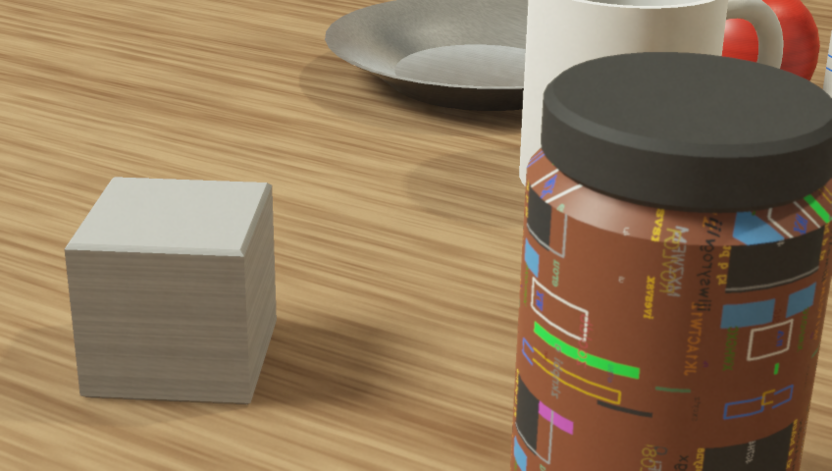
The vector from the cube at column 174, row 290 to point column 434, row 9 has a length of 37 centimeters.
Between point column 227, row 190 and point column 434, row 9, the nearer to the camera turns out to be point column 227, row 190.
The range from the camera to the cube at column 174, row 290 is 38 centimeters.
